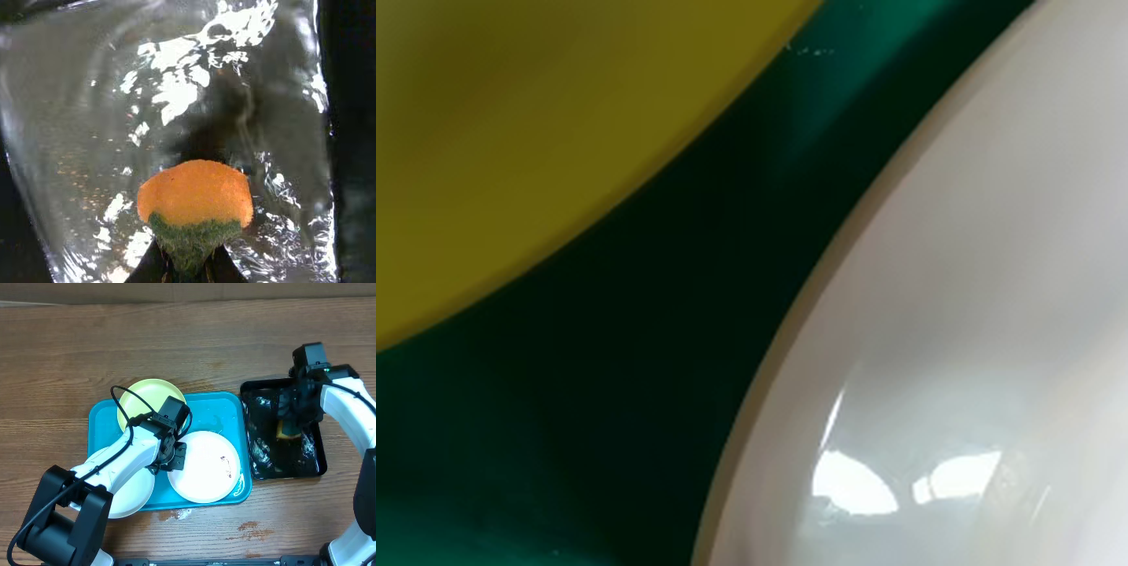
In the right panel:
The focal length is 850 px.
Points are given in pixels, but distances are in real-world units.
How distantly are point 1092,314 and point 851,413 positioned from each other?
28 millimetres

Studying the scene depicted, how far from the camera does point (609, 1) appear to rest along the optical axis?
77mm

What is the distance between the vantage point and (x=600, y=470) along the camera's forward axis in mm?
95

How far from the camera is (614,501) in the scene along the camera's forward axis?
97 millimetres

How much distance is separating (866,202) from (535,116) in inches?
1.35

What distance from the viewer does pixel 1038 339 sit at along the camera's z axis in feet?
0.31

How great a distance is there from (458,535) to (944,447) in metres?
0.06

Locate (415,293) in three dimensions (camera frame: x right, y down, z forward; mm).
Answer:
(-34, 1, 84)

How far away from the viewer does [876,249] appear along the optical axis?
0.293 feet

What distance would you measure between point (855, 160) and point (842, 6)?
15 millimetres

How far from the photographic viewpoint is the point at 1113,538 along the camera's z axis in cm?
10.2

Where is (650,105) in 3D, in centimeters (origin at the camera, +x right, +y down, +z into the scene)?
(-1.0, -1.7, 8.1)

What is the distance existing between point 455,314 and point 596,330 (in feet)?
0.05

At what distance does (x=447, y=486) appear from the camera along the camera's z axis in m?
0.09

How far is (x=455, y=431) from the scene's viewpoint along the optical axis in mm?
92

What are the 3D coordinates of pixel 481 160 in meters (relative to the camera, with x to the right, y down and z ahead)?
(-0.026, -0.012, 0.081)

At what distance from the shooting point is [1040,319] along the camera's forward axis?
3.67 inches

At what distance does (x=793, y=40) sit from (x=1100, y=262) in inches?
1.59
